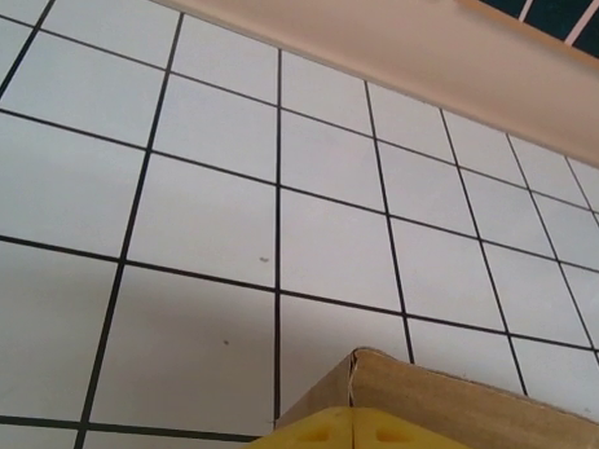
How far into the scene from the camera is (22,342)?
10.57 inches

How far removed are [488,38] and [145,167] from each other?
0.42 metres

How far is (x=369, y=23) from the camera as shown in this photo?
1.843 feet

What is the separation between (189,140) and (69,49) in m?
0.12

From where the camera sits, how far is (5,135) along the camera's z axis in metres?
0.35

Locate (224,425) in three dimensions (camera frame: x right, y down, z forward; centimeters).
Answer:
(-4.1, 10.9, 27.7)

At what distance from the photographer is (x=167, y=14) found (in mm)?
500

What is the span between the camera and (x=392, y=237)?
0.42m

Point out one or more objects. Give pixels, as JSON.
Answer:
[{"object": "paper box", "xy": [551, 440]}]

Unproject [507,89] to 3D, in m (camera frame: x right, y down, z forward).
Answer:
(0.260, -0.168, 0.624)

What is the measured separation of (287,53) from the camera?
54.2 cm

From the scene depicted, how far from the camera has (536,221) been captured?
526 millimetres

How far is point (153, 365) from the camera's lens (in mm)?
285

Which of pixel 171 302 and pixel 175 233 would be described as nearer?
pixel 171 302

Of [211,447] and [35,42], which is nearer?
[211,447]

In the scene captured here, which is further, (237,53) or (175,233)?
(237,53)

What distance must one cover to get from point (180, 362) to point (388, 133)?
1.073 feet

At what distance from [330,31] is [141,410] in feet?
1.46
